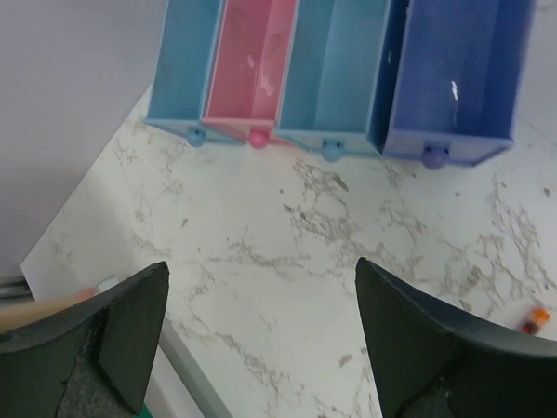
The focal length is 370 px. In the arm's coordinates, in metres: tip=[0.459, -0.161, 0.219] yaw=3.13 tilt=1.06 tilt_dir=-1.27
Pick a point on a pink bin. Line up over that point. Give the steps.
Pink bin: pixel (254, 43)
Spot straight below the gripper: (372, 264)
Gap right in the image ≈ -0.102 m
Gap up in the image ≈ 0.223 m
Image right, in the arm's axes = (cos(yaw), sin(yaw)) = (cos(3.13), sin(3.13)) = (-1.000, 0.012)
Image up, in the arm's axes = (-sin(yaw), cos(yaw)) = (-0.012, -1.000)
Move = gap right · image right + gap up · image up = -0.102 · (-1.000, 0.012) + 0.223 · (-0.012, -1.000) = (0.099, -0.224) m
New position = tip + move = (0.459, -0.161) + (0.099, -0.224) = (0.558, -0.385) m
Distance to move = √(0.099² + (-0.224)²) = 0.245 m
Lined up before the move (within 0.02 m)? 0.245 ≥ 0.02, so no
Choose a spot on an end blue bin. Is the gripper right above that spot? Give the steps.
End blue bin: pixel (465, 49)
Spot straight below the gripper: (372, 264)
Gap right in the image ≈ 0.084 m
Gap up in the image ≈ 0.175 m
Image right, in the arm's axes = (cos(yaw), sin(yaw)) = (cos(3.13), sin(3.13)) = (-1.000, 0.012)
Image up, in the arm's axes = (-sin(yaw), cos(yaw)) = (-0.012, -1.000)
Move = gap right · image right + gap up · image up = 0.084 · (-1.000, 0.012) + 0.175 · (-0.012, -1.000) = (-0.086, -0.174) m
New position = tip + move = (0.459, -0.161) + (-0.086, -0.174) = (0.373, -0.335) m
Distance to move = √((-0.086)² + (-0.174)²) = 0.194 m
Lined up (within 0.02 m)? 0.194 ≥ 0.02, so no
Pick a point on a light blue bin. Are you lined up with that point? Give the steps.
Light blue bin: pixel (345, 47)
Spot straight below the gripper: (372, 264)
Gap right in the image ≈ -0.014 m
Gap up in the image ≈ 0.203 m
Image right, in the arm's axes = (cos(yaw), sin(yaw)) = (cos(3.13), sin(3.13)) = (-1.000, 0.012)
Image up, in the arm's axes = (-sin(yaw), cos(yaw)) = (-0.012, -1.000)
Move = gap right · image right + gap up · image up = -0.014 · (-1.000, 0.012) + 0.203 · (-0.012, -1.000) = (0.012, -0.203) m
New position = tip + move = (0.459, -0.161) + (0.012, -0.203) = (0.471, -0.364) m
Distance to move = √(0.012² + (-0.203)²) = 0.203 m
Lined up (within 0.02 m)? 0.203 ≥ 0.02, so no
